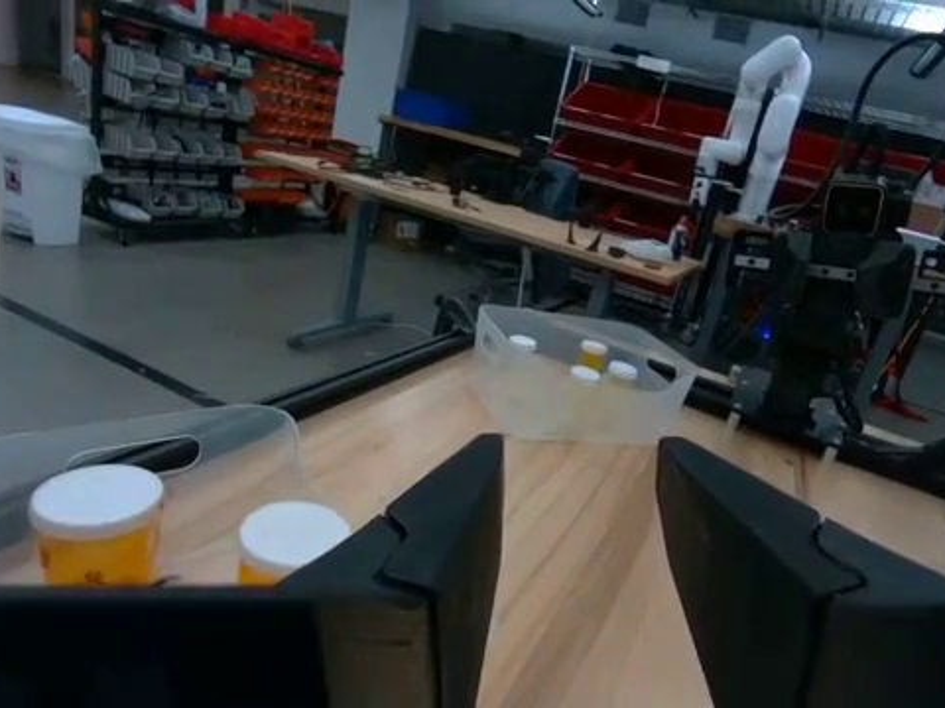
If the hand keeps moving straight where it points, how far until the fingertips are level with the white cap located at column 99, row 500? Measure in inches.

About 4.8 in.

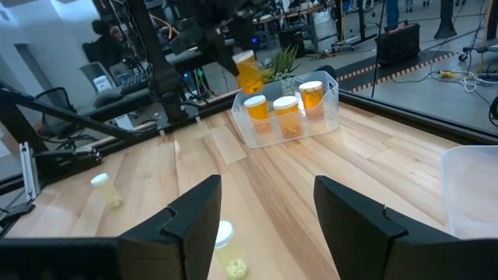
If the hand keeps moving straight where it points, how far until the fingertips are level with the round white bottle cap located at column 312, row 85? Measure in inches.

About 16.3 in.

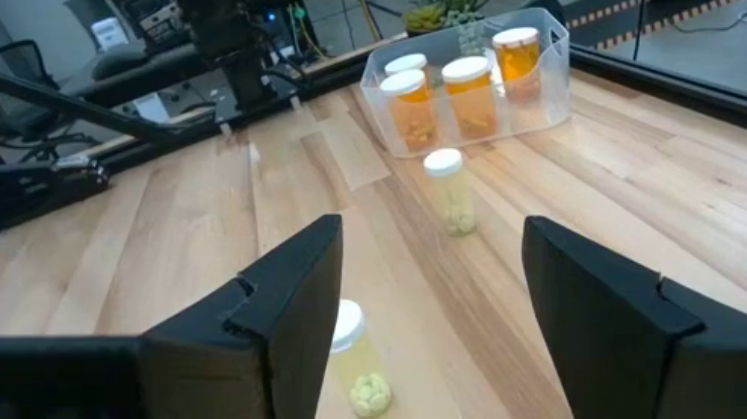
If the hand keeps moving straight where it points, how far until the fingertips are level with the round white bottle cap located at column 415, row 61? Measure in inches.

About 17.2 in.

